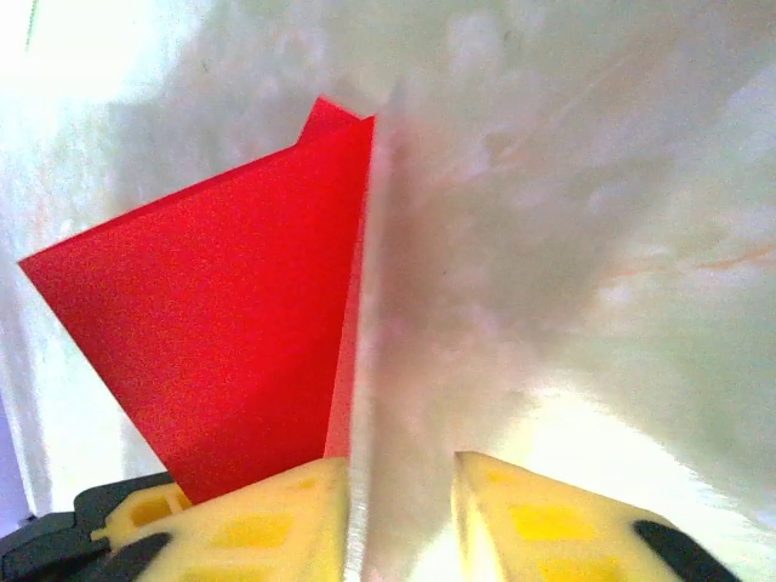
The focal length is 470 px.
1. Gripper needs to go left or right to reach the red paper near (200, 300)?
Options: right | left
left
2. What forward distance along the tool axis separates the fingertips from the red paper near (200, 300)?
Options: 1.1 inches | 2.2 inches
1.1 inches
